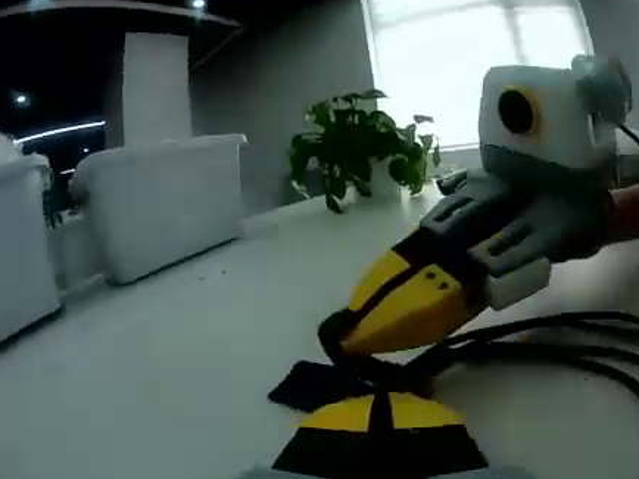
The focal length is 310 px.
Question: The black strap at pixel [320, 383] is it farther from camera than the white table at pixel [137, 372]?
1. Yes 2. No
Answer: 2

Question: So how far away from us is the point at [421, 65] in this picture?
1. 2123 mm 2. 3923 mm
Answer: 1

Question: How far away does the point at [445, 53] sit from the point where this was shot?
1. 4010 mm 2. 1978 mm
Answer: 2

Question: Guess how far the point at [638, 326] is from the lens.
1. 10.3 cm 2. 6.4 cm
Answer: 1

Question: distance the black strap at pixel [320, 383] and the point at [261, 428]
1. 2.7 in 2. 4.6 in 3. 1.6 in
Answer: 3

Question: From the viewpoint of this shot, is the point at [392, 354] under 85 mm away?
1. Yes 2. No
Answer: 2

